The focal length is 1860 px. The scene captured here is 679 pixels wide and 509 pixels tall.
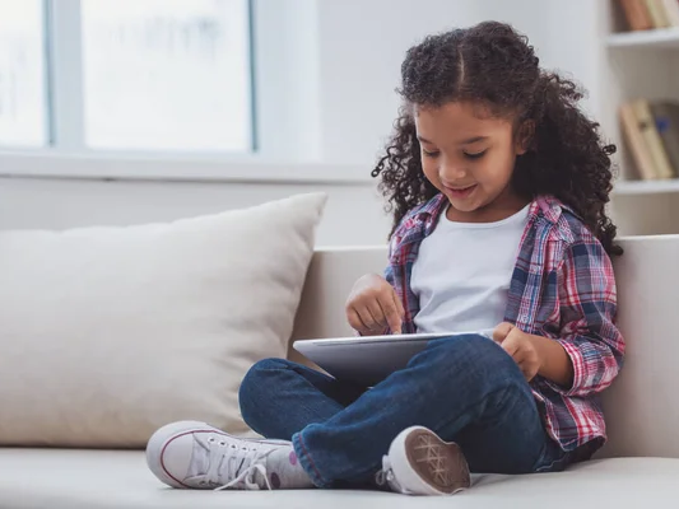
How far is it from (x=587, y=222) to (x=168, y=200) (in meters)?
1.25

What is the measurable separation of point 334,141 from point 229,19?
1.42 ft

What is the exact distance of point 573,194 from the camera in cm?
244

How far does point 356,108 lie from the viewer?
4394 mm

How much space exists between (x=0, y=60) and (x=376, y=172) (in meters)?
1.57

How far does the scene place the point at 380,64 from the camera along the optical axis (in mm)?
4423

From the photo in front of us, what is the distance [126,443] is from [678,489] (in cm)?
101

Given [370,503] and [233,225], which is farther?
[233,225]

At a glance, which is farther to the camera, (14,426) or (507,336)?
(14,426)

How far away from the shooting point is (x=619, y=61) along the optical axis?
4617 millimetres

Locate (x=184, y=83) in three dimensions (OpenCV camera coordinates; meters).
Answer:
(-0.37, -0.41, 4.45)

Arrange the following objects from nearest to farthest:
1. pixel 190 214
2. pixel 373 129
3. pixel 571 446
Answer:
pixel 571 446
pixel 190 214
pixel 373 129

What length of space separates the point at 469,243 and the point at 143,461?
522 mm

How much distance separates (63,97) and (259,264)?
4.50ft

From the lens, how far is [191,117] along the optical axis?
447cm

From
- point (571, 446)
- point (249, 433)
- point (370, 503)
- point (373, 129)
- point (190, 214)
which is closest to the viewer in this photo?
point (370, 503)

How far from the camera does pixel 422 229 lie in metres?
2.59

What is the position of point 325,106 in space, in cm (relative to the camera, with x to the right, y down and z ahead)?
(-3, -35, 436)

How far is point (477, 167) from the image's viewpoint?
2349 mm

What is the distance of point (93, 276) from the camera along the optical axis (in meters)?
2.78

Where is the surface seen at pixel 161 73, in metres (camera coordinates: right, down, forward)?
(-0.42, -0.43, 4.39)

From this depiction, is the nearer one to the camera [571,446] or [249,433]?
[571,446]

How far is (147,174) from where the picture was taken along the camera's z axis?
342 cm
